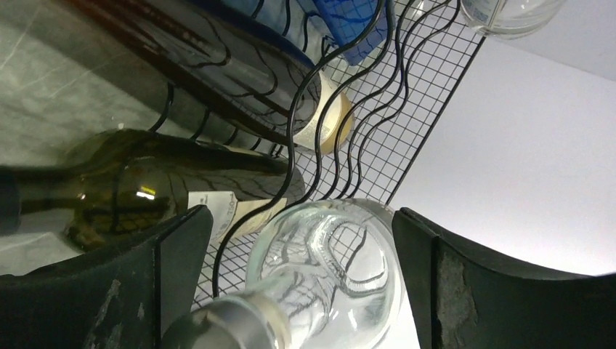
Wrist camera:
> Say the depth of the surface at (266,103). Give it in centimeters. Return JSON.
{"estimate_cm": 21.3}
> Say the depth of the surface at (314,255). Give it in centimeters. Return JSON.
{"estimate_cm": 17.0}
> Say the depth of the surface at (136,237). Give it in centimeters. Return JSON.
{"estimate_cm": 10.2}
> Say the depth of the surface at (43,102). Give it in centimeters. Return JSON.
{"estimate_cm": 16.2}
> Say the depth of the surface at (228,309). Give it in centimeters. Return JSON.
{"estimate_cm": 9.4}
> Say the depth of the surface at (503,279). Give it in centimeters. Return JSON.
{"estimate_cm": 6.2}
